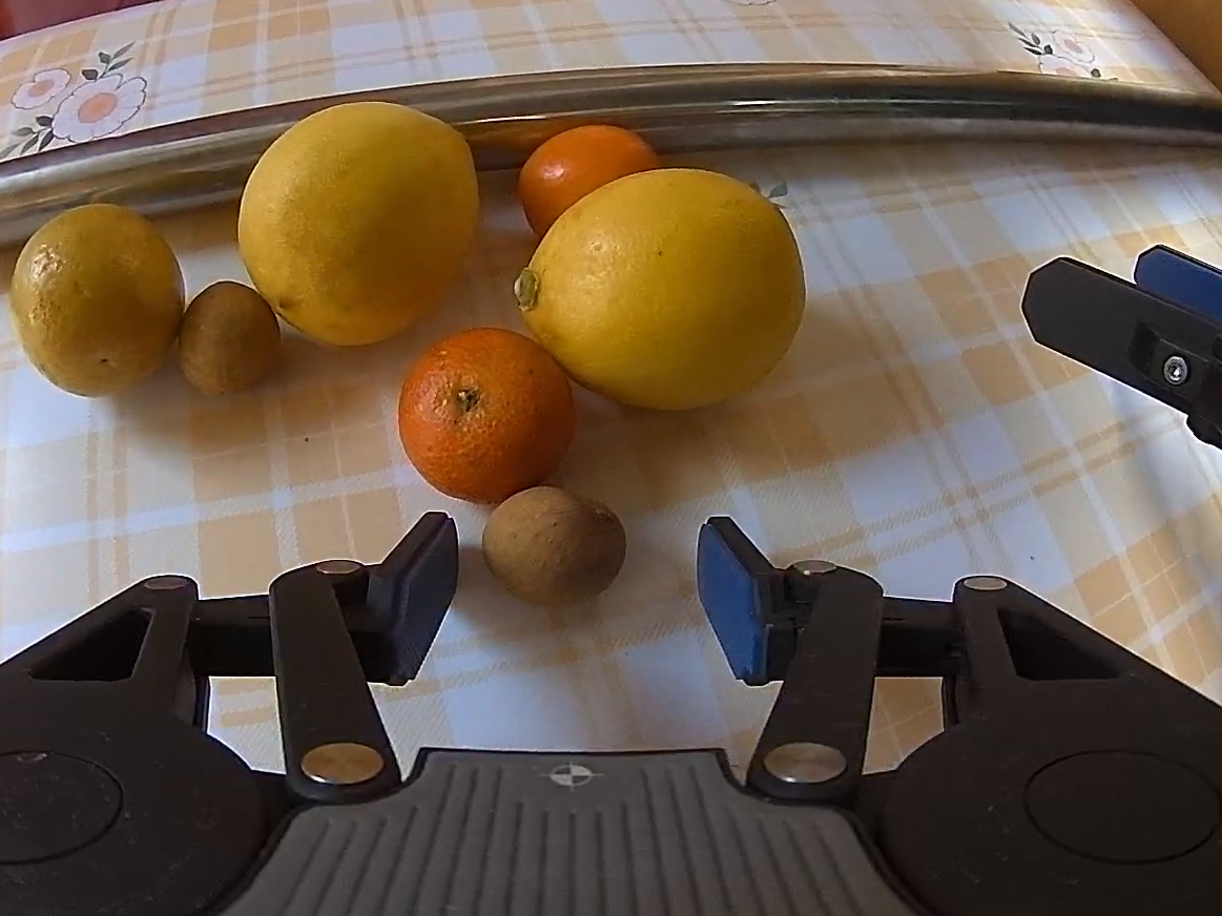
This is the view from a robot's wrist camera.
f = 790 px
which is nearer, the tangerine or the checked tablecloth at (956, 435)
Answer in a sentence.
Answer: Looking at the tangerine and the checked tablecloth, the camera sits closer to the tangerine.
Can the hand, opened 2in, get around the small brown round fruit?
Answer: yes
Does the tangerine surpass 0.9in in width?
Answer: yes
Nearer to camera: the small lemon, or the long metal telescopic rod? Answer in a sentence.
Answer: Measured from the camera, the closer of the small lemon and the long metal telescopic rod is the small lemon.
